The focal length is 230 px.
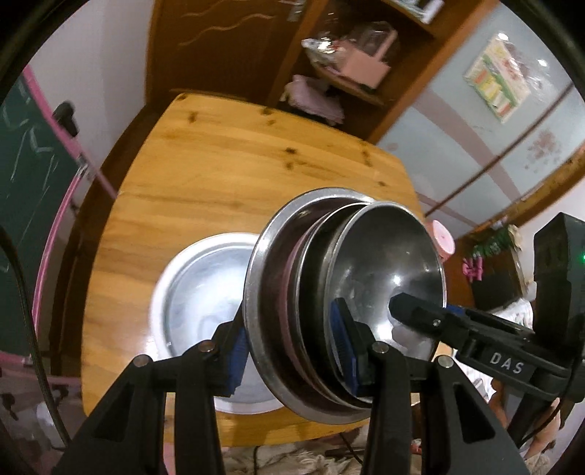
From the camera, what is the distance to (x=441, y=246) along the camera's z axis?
46.61 inches

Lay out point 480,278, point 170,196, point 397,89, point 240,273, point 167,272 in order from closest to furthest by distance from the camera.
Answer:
point 167,272, point 240,273, point 170,196, point 397,89, point 480,278

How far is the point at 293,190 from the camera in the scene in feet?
1.278

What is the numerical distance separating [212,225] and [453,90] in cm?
99.6

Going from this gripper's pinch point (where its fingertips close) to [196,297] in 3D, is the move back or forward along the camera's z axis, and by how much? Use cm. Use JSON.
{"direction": "forward", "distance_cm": 11.0}

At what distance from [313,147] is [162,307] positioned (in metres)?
0.433

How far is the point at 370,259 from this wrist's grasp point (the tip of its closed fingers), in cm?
6.2

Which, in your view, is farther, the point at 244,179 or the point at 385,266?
the point at 244,179

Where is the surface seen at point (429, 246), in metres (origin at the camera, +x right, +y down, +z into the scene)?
(0.097, -0.001, 0.138)

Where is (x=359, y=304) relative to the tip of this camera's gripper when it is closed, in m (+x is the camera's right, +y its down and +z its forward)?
(0.047, 0.004, 0.016)

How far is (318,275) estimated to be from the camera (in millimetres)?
92

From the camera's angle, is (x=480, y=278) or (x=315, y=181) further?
(x=480, y=278)

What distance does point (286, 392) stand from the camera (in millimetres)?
96

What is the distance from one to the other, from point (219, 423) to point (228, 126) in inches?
19.95

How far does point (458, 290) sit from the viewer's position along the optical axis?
5.273 feet

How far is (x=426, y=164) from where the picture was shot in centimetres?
96.7

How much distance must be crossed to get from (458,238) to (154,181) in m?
2.421

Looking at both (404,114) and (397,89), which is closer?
(397,89)

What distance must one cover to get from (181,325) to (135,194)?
0.697 ft

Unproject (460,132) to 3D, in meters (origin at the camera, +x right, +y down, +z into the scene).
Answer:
(0.805, -0.550, 0.735)

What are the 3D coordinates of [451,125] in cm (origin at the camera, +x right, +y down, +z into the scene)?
(72.6, -55.8, 71.2)

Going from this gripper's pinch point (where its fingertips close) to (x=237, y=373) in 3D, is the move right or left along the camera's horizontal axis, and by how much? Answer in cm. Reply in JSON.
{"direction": "left", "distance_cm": 2.0}

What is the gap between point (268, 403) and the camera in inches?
8.55

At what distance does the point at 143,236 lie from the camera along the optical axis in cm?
26.3

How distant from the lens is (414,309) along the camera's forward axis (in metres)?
0.133

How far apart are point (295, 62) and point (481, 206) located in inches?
65.96

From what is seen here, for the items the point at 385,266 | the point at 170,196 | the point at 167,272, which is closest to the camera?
the point at 385,266
